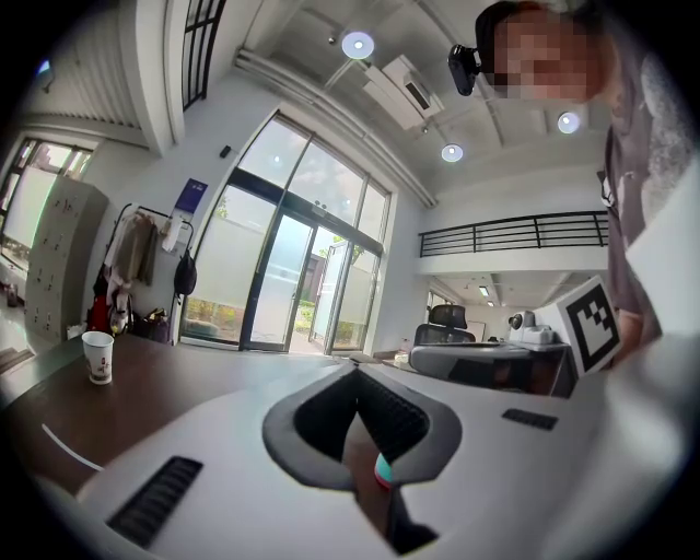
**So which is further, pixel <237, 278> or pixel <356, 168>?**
Pixel <356, 168>.

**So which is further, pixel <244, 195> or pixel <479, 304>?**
Pixel <479, 304>.

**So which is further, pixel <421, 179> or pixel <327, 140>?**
Pixel <421, 179>.

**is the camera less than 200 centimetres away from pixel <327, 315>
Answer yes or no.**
No.

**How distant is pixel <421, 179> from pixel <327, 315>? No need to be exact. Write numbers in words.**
Four hundred eighty centimetres.

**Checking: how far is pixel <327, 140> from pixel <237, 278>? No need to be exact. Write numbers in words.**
Three hundred thirty-seven centimetres.

